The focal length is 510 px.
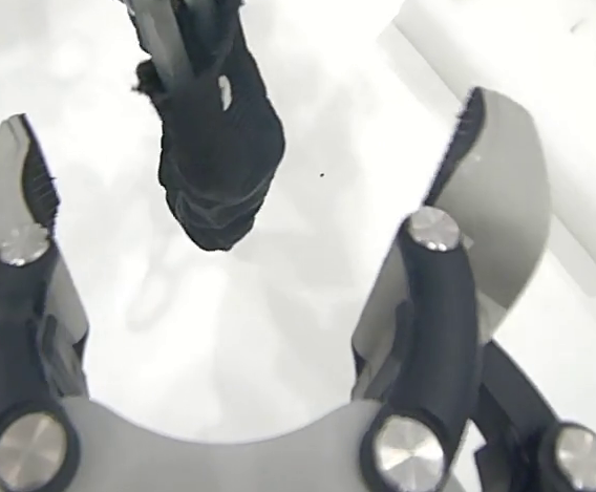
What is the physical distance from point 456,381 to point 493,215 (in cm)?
3.0

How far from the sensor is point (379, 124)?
1.203 feet

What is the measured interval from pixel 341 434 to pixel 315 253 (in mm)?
298

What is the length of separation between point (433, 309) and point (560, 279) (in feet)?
1.109

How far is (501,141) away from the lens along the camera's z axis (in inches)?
3.78

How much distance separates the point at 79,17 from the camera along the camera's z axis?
34.7cm

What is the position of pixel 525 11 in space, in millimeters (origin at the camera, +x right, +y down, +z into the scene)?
(169, -170, 352)

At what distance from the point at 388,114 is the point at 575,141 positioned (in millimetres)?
126

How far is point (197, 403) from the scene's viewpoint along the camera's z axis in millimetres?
366

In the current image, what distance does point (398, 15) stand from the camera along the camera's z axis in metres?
0.351

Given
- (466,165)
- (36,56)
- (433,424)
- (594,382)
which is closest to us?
(433,424)

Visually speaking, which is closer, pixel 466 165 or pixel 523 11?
pixel 466 165

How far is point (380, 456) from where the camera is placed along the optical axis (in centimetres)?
6.7

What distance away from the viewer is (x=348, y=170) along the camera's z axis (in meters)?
0.367

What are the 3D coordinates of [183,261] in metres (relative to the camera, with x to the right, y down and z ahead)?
(-0.083, 0.010, 0.362)

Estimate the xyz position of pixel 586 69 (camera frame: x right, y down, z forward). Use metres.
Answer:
(0.209, -0.124, 0.357)

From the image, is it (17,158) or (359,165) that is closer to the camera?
(17,158)

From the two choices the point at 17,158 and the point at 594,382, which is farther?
the point at 594,382

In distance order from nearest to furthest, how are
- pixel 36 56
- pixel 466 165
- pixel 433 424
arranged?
1. pixel 433 424
2. pixel 466 165
3. pixel 36 56

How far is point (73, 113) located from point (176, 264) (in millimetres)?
137

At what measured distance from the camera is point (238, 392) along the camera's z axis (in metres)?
0.368

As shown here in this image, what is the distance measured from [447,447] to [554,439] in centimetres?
2.3

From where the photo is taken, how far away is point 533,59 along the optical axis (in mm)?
355
